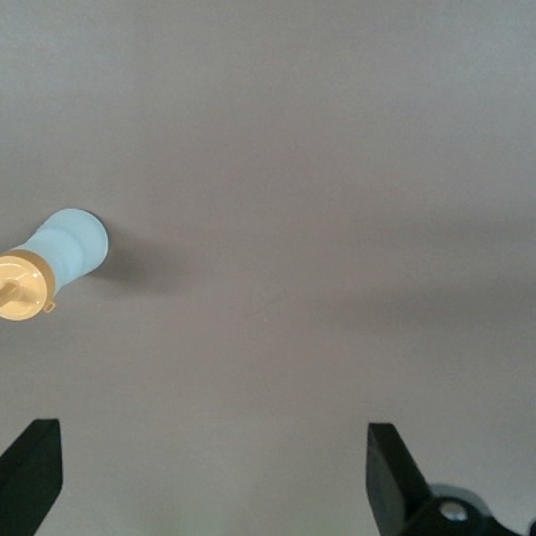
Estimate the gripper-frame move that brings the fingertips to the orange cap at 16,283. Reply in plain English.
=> Approximately 16.8 cm left, 0.3 cm up and 23.8 cm forward.
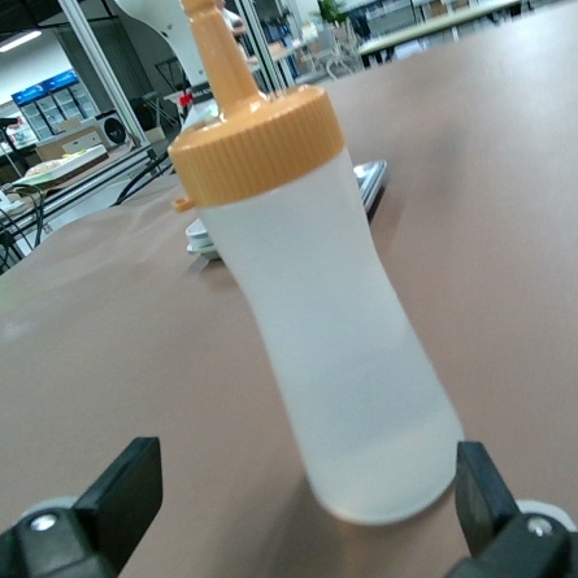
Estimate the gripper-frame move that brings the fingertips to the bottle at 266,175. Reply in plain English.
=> Approximately 1.1 cm left, 8.7 cm up and 1.8 cm back.
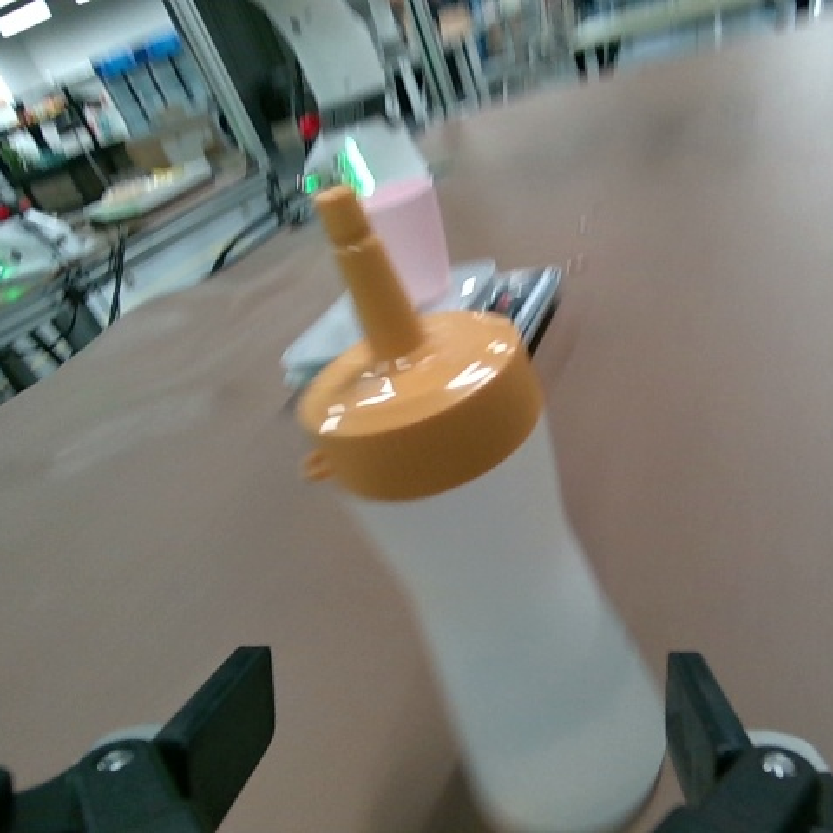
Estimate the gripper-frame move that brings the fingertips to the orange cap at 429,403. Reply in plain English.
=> Approximately 0.7 cm left, 6.6 cm up and 2.6 cm back.
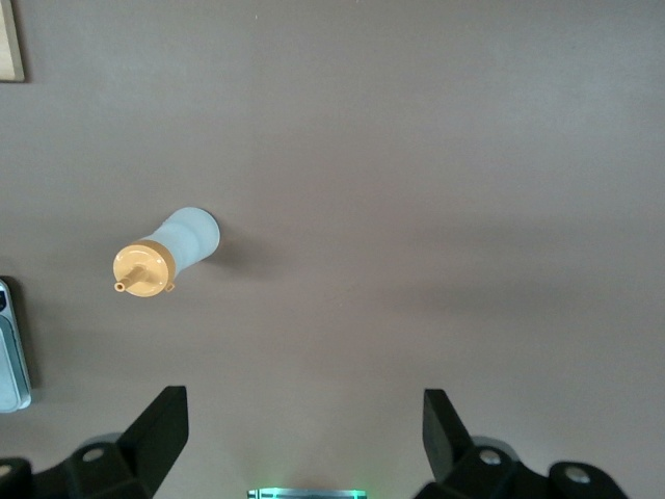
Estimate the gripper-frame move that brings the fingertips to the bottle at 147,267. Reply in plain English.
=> Approximately 16.6 cm left, 1.9 cm up and 22.2 cm forward.
